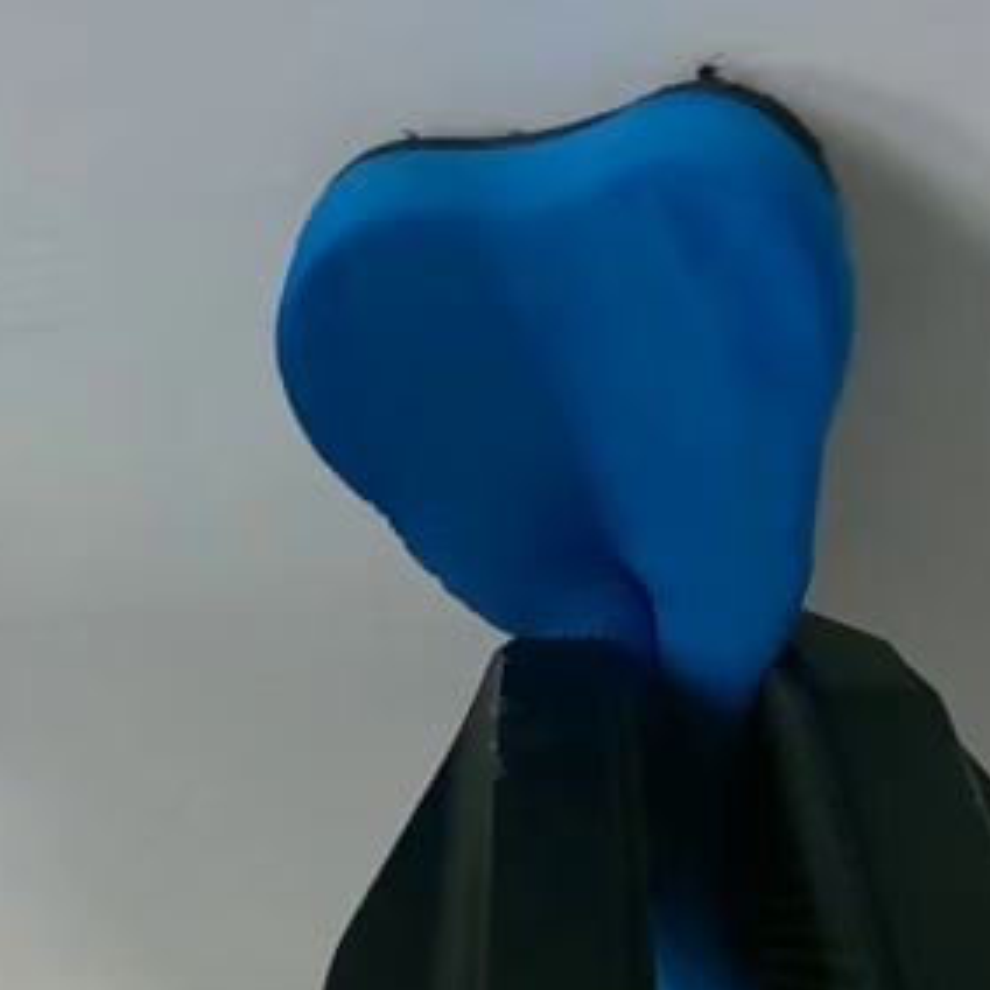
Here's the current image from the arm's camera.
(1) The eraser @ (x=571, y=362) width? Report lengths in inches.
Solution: I'd put it at 1.3 inches.
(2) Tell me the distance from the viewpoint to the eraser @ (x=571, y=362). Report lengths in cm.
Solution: Approximately 8.0 centimetres.
